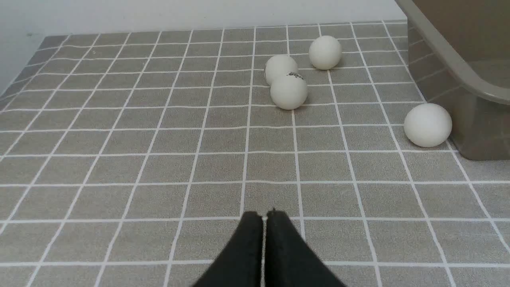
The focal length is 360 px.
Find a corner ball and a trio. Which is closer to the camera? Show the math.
Corner ball: pixel (427, 124), depth ≈ 33.5 cm
Trio: pixel (289, 91), depth ≈ 38.8 cm
Compare the depths: 33.5 < 38.8
Closer: corner ball
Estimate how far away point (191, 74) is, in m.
0.46
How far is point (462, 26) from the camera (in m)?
0.40
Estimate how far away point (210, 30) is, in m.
0.55
